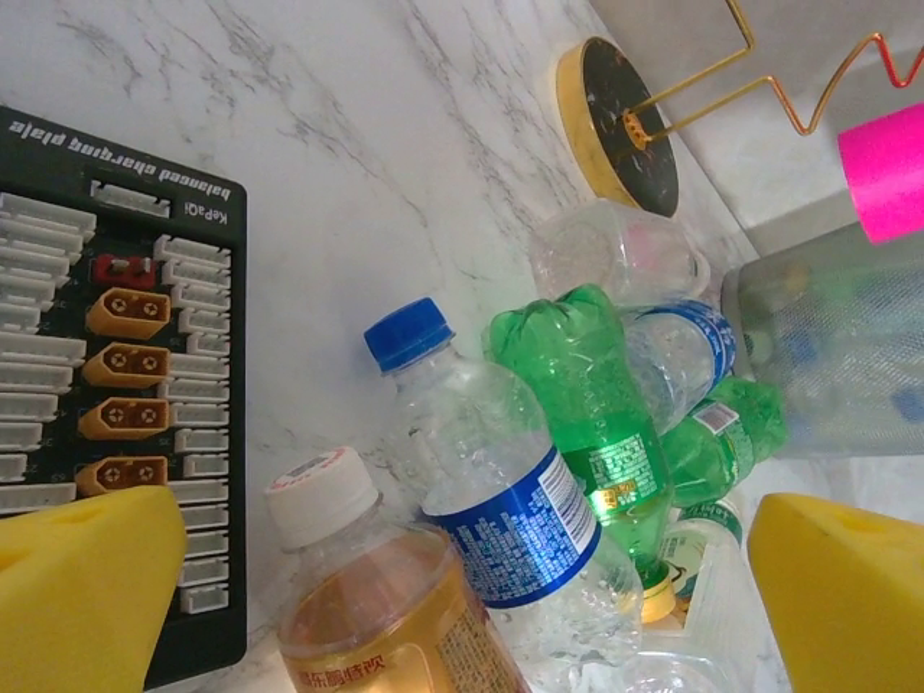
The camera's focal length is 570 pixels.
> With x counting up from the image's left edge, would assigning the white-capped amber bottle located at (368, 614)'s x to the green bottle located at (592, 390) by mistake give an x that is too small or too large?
too small
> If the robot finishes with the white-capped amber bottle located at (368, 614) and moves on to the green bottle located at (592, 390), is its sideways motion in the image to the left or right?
right
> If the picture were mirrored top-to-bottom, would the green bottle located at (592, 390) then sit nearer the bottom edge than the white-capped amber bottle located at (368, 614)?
yes
